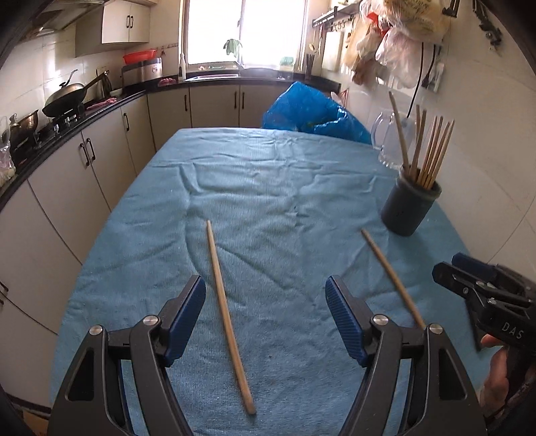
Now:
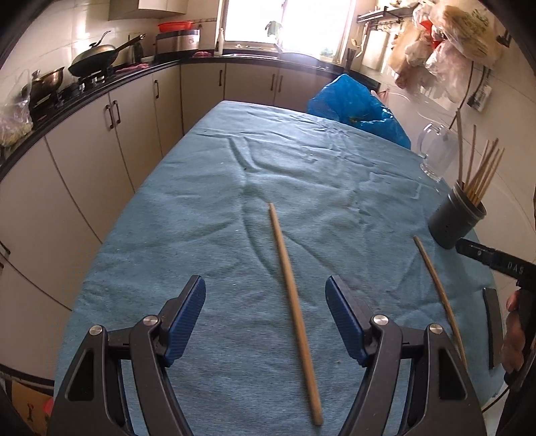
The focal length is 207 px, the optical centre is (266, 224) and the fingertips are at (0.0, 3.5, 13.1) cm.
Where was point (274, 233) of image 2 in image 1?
[209, 246]
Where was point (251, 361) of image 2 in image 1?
[188, 354]
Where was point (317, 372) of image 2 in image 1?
[247, 364]
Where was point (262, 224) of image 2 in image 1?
[200, 239]
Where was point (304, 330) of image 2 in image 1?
[231, 326]
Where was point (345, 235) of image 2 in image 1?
[279, 240]
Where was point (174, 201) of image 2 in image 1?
[132, 229]
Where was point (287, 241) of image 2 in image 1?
[221, 252]
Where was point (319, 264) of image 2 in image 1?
[250, 269]
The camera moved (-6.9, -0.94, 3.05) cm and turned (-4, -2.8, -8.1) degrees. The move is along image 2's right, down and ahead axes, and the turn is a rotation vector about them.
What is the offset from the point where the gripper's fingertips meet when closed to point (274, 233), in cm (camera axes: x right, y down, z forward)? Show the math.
Same point in image 1: (209, 246)
Lens distortion: small
Without the rotation = (209, 246) rotated by (4, 2.8, 8.1) degrees = (218, 224)
Shift in x = 218 − 274 = -56 px
Pixels from centre = 218 − 266 = -48 px
Depth = (focal length × move right − pixels from centre × move ahead) ÷ shift = (207 × (-6.9) − (-48) × 3.05) ÷ (-56) = (-1428.3 − (-146.4)) ÷ (-56) = -1281.9 ÷ (-56) = 22.9 cm
Right of the camera = (x − centre x) × depth ÷ focal length = (274 − 266) × 22.9 ÷ 207 = 0.9 cm
Down from the camera = (y − centre y) × depth ÷ focal length = (233 − 224) × 22.9 ÷ 207 = 1.0 cm
Offset = (right, down, depth) − fingertips = (0.9, 1.0, 22.9) − (0.0, 3.5, 13.1) = (0.9, -2.5, 9.8) cm
Is that point where the fingertips would close? no
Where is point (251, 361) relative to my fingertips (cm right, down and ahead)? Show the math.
Same point in image 1: (188, 354)
Lens distortion: too large to triangulate
Depth by eye ≈ 13.9 cm
Right of the camera ≈ -1.2 cm
Down from the camera ≈ 11.0 cm
Offset = (right, down, depth) − fingertips = (-1.2, 11.0, 13.9) − (0.0, 3.5, 13.1) = (-1.2, 7.5, 0.8) cm
Is that point where the fingertips would close? no
